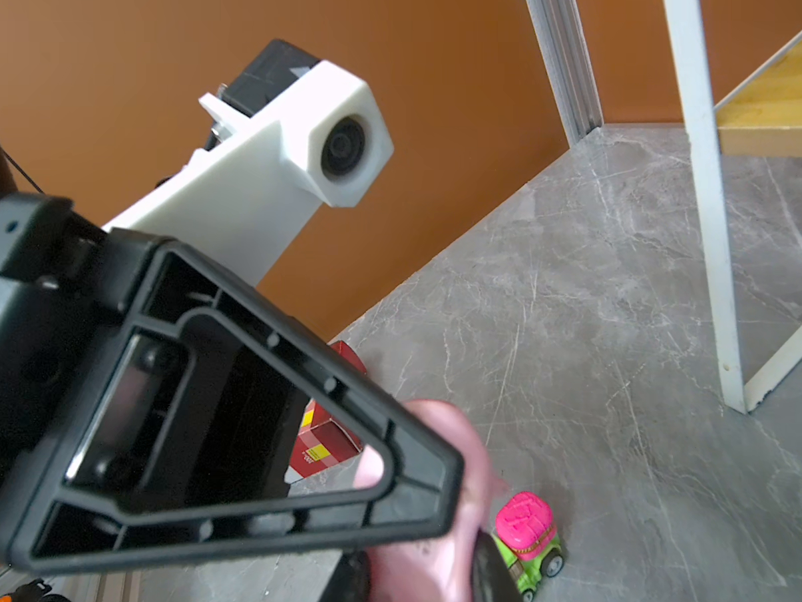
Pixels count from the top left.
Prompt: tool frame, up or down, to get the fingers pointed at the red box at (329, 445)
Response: down

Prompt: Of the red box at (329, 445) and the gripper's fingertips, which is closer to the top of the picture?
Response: the red box at (329, 445)

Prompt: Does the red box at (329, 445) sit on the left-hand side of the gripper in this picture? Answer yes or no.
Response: yes

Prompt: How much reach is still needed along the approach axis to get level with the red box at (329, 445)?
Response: roughly 21.9 cm

